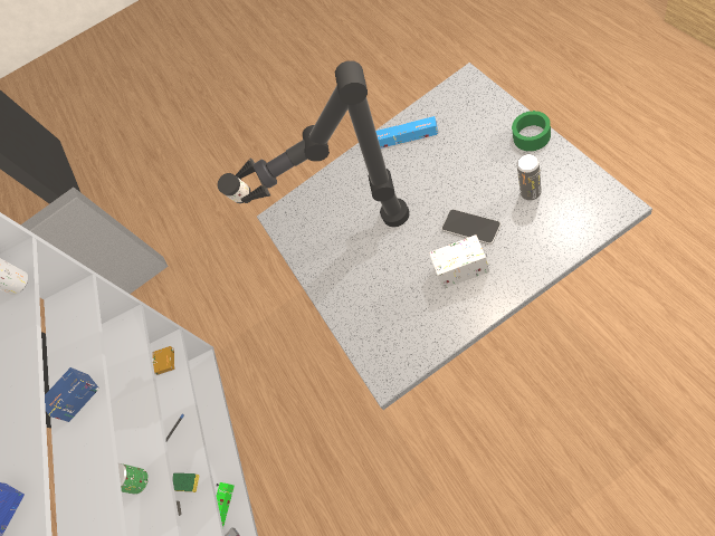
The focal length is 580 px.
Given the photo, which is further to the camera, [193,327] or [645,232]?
[193,327]

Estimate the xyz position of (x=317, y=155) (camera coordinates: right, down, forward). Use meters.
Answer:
(-0.095, -0.269, 1.382)

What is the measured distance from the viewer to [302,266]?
5.363ft

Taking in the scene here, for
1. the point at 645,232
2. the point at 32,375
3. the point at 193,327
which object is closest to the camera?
the point at 32,375

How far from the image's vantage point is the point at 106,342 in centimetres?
202.2

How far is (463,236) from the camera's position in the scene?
59.45 inches

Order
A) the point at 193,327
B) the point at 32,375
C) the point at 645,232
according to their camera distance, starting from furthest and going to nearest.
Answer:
the point at 193,327 > the point at 645,232 > the point at 32,375

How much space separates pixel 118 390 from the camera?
1914 millimetres

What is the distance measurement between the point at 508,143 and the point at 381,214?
0.408 m

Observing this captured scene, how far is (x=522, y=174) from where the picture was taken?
4.630ft

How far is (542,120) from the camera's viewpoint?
156.1 centimetres

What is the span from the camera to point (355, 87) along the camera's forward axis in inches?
45.31

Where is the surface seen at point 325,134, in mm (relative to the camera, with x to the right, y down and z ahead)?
(-73, -305, 1316)

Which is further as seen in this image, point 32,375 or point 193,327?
point 193,327

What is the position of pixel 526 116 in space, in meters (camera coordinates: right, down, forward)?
(0.462, -0.413, 1.574)

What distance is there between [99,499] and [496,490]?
47.21 inches

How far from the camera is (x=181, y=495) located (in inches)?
76.56

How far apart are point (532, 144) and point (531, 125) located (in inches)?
3.61

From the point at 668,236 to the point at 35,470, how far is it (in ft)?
6.869

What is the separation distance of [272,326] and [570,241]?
139.0 centimetres

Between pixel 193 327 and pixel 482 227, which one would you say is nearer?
pixel 482 227

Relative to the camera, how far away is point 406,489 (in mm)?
1981

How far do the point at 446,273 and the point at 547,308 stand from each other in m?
0.869
